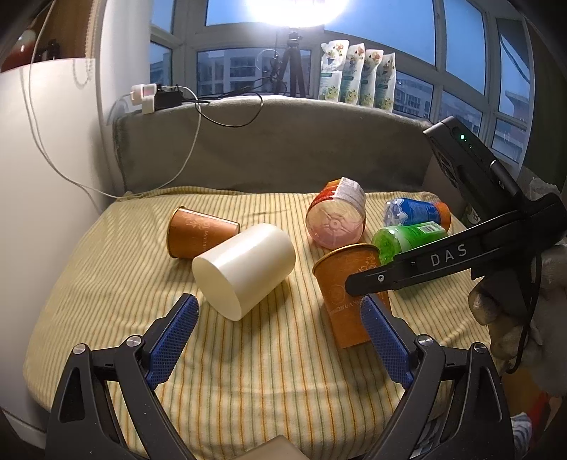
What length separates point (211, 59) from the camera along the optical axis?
2.783ft

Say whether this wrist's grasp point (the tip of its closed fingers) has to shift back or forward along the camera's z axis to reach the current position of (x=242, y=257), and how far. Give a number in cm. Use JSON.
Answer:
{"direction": "forward", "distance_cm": 6.0}

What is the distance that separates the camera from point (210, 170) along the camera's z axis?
44.5 cm

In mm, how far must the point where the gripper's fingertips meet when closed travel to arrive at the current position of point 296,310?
103

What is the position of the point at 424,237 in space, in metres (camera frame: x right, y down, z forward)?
(0.190, 0.002, 0.240)

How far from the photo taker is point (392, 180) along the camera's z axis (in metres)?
0.508

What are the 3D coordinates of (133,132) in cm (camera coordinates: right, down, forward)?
(-33.2, -23.5, 37.4)

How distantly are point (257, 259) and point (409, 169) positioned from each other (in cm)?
51.5

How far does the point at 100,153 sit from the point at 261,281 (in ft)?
1.713

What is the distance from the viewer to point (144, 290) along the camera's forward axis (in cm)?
22.7

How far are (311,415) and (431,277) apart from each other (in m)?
0.142

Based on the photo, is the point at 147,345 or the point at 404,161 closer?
the point at 147,345

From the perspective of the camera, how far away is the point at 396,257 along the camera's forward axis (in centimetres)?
10.6

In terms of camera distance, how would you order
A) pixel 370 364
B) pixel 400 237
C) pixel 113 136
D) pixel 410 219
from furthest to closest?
pixel 113 136 → pixel 410 219 → pixel 400 237 → pixel 370 364

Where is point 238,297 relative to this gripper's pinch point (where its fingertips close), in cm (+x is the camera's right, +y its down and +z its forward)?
(-3.4, 1.7, 4.3)

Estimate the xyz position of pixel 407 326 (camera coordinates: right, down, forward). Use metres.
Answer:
(0.055, 0.039, 0.076)

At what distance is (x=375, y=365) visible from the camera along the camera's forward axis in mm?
166

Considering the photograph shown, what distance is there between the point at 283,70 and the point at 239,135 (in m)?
0.224

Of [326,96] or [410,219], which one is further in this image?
[326,96]

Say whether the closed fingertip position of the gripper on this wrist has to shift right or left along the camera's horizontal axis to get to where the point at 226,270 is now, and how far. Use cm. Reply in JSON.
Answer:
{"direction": "left", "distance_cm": 4.3}

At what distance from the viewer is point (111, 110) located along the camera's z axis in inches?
14.30

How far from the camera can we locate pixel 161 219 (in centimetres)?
34.9

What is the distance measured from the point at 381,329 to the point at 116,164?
0.600 metres

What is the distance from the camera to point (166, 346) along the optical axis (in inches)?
2.78

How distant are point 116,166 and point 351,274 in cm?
56.4

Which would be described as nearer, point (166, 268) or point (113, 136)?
point (166, 268)

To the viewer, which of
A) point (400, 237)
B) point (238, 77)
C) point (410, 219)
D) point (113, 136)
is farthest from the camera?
point (238, 77)
